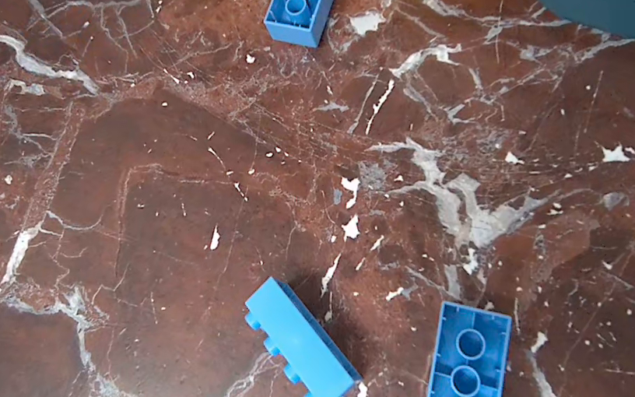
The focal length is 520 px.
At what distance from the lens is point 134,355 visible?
12.23 inches

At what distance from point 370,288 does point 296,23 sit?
6.20 inches

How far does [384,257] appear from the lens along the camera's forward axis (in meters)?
0.294

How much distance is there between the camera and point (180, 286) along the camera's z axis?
31.5 cm

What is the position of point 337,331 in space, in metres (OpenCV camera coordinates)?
(0.010, 0.067, 0.289)

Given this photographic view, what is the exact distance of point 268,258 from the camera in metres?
0.308

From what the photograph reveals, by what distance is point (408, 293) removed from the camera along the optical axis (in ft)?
0.939

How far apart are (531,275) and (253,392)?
158mm

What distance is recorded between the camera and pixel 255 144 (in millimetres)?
327

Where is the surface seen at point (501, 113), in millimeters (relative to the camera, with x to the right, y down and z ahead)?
(102, -45, 300)

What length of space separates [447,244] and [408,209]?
28 mm

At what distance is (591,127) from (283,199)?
6.81 inches

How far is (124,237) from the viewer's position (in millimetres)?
331

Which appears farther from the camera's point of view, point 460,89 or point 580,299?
point 460,89

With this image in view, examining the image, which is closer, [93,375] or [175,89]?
[93,375]

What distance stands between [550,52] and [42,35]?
35.4 centimetres

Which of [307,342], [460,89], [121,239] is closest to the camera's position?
[307,342]

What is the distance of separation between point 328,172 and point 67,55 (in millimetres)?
218

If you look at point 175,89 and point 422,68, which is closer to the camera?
point 422,68

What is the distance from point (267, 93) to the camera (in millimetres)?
334

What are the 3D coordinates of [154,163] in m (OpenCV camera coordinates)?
(-0.108, -0.021, 0.339)

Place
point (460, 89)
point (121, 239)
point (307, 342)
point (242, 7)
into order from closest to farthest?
point (307, 342) → point (460, 89) → point (121, 239) → point (242, 7)

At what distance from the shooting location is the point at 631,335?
0.261m
